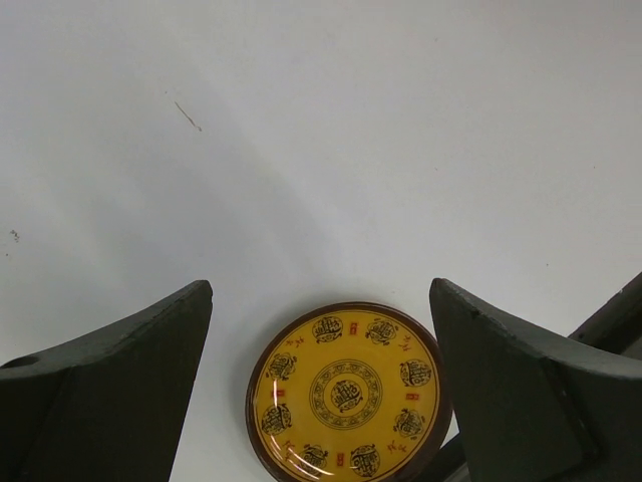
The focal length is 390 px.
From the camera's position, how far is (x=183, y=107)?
0.264m

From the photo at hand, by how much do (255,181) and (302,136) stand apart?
0.046 m

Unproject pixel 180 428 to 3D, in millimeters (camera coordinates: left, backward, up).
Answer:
(44, -119, -56)

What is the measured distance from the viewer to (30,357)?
8.1 cm

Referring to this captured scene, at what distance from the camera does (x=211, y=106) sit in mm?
266

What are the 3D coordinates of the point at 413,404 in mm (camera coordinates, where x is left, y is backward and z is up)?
(-68, -298, -122)

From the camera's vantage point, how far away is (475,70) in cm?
28.5

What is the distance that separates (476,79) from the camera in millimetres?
286

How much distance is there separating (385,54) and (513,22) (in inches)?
3.93

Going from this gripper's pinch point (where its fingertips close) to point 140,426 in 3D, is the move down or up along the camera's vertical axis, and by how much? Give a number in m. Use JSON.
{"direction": "down", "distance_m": 0.026}

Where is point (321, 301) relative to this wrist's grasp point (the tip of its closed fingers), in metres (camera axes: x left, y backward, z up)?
(0.000, -0.137, -0.024)

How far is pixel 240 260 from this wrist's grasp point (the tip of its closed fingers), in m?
0.140

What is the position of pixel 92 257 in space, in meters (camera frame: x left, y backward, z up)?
(0.158, -0.265, -0.009)

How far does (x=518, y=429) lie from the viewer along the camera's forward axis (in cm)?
8.2

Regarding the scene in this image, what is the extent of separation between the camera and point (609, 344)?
32.5cm

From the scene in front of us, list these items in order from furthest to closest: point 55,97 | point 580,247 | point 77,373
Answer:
point 580,247 → point 55,97 → point 77,373

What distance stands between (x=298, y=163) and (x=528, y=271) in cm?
19.6

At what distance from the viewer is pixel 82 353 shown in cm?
8.2

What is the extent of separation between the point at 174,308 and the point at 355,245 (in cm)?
18.5

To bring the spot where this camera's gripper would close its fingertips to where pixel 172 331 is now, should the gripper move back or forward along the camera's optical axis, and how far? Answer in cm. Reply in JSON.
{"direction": "back", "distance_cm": 3.7}

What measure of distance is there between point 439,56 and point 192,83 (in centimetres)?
17.6

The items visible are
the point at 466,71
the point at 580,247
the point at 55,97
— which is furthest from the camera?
the point at 580,247

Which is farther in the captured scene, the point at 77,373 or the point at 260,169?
the point at 260,169

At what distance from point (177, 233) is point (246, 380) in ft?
0.381

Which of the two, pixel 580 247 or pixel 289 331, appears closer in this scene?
pixel 289 331

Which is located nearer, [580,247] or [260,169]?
[260,169]

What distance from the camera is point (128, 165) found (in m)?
0.263
